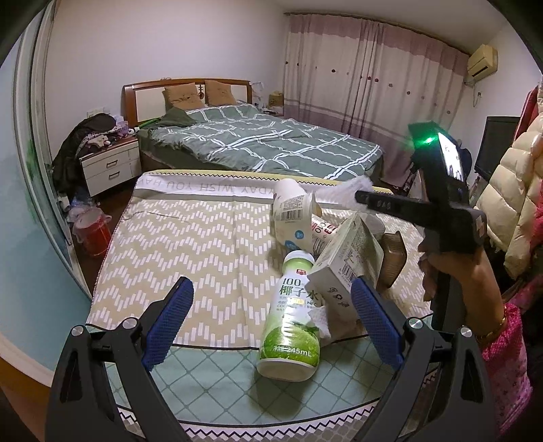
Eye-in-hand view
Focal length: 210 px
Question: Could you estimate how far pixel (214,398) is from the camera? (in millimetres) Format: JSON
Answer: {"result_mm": 136}

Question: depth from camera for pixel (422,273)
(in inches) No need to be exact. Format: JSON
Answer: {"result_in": 12}

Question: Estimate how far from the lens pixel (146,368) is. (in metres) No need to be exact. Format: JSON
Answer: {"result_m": 0.05}

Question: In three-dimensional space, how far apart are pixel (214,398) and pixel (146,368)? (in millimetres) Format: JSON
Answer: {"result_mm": 141}

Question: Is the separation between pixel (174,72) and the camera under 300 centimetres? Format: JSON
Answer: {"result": true}

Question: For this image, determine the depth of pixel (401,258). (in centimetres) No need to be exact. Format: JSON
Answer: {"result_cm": 24}

